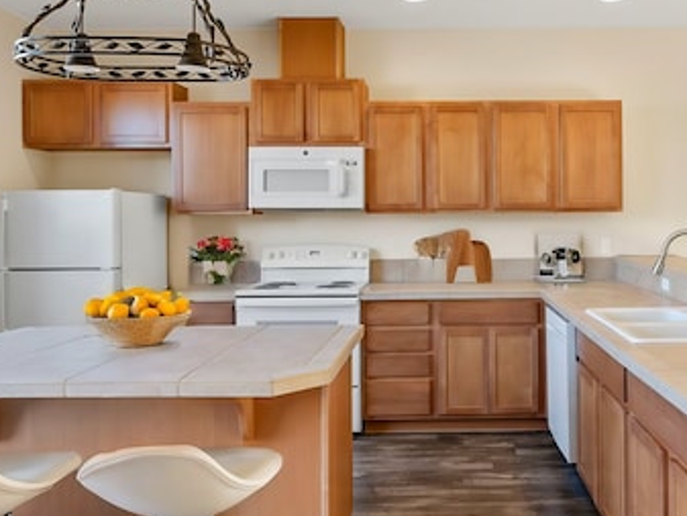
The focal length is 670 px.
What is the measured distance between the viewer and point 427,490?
10.9ft

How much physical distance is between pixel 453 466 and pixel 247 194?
85.6 inches

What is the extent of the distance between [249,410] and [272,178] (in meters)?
2.51

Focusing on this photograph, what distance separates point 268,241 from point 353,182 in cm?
89

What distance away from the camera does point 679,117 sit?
4.34 metres

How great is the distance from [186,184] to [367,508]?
247 centimetres

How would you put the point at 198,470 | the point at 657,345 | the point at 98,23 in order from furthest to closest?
the point at 98,23 → the point at 657,345 → the point at 198,470

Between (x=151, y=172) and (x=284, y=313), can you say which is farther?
(x=151, y=172)

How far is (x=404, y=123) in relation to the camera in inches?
172

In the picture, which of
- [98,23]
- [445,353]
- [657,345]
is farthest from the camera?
[98,23]

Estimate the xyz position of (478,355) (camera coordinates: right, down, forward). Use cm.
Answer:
(84, 61, 410)

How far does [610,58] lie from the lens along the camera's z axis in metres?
4.40

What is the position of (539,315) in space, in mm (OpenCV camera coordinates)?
(1221, 356, 4030)

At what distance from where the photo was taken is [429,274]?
4.71 meters

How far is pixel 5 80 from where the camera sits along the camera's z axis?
471 cm

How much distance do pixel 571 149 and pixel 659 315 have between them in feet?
5.22

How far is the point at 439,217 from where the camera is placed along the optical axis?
15.4 feet

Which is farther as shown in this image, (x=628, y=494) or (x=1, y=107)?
(x=1, y=107)

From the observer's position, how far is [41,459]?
211 centimetres

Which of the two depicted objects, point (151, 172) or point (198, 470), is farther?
point (151, 172)

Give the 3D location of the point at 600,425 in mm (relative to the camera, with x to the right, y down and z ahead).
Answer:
(1059, 691, 2652)

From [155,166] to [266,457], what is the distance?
3.42 m

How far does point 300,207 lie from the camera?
445 centimetres
